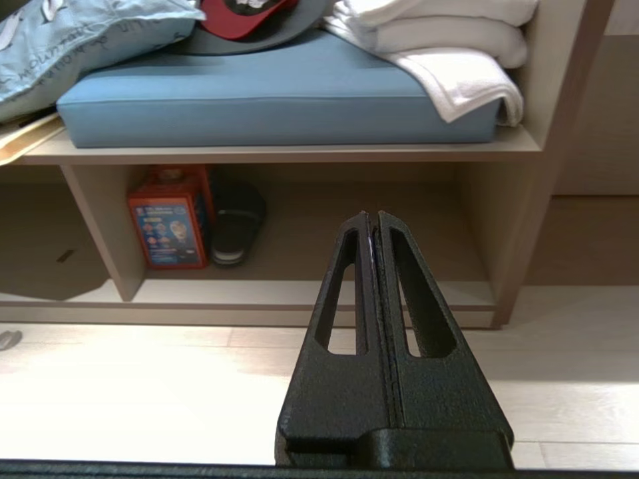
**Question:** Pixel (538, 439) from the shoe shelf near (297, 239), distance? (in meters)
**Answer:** 0.653 m

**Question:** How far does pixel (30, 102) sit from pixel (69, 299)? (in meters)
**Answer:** 0.415 m

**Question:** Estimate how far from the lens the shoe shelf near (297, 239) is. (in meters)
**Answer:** 1.076 m

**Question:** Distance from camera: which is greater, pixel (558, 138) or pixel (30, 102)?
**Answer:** pixel (30, 102)

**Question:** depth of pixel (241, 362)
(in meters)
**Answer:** 0.898 m

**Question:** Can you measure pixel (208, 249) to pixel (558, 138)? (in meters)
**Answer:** 0.736 m

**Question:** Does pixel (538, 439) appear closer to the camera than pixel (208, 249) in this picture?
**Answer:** yes

